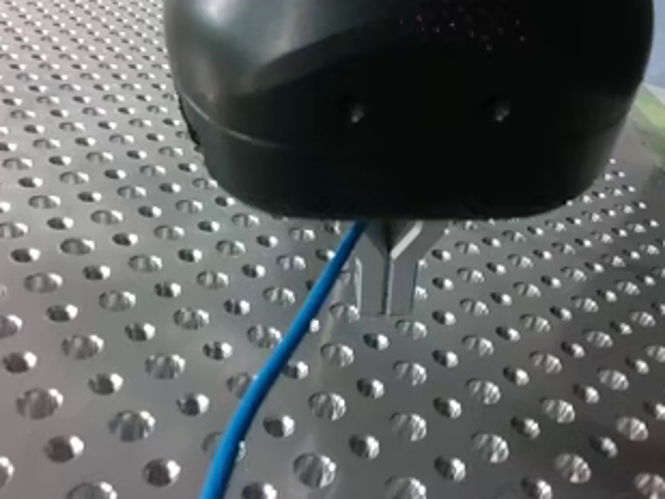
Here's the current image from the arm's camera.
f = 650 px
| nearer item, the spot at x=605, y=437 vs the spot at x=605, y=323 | the spot at x=605, y=437 |
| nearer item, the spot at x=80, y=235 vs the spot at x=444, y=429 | the spot at x=444, y=429 |
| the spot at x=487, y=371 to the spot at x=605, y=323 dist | 6.0 centimeters |
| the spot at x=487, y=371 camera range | 18.1 centimeters |
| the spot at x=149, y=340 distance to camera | 16.2 centimeters |
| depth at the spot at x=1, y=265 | 17.7 centimeters |
